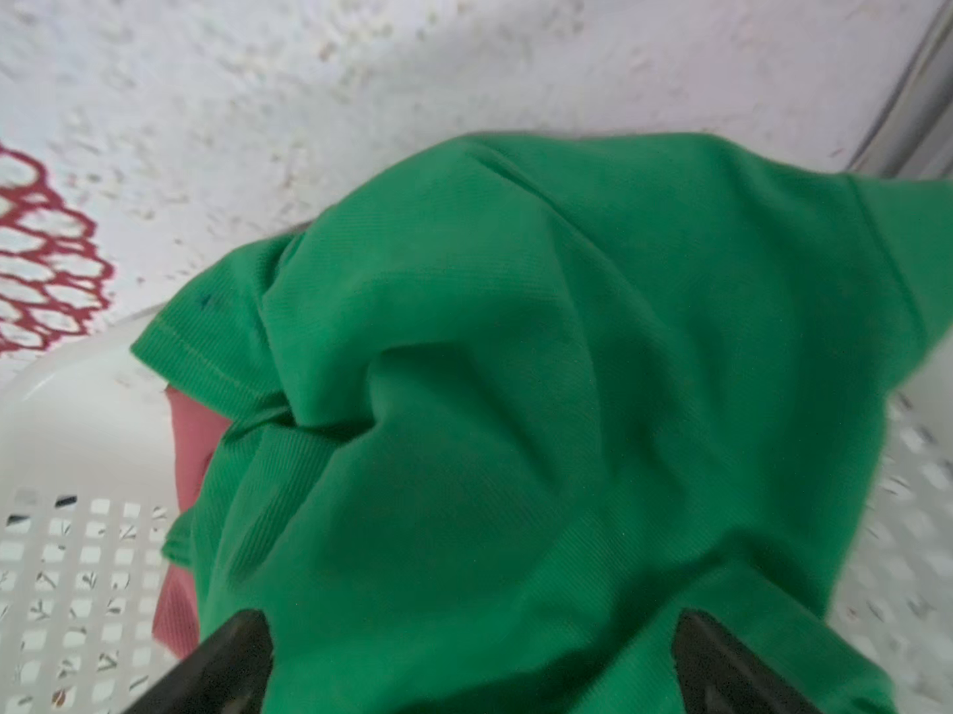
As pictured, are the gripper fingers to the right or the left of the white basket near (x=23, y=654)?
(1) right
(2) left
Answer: (1) right
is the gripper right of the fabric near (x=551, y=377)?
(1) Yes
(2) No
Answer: (2) No
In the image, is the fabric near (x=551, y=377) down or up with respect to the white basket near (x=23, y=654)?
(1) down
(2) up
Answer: (2) up
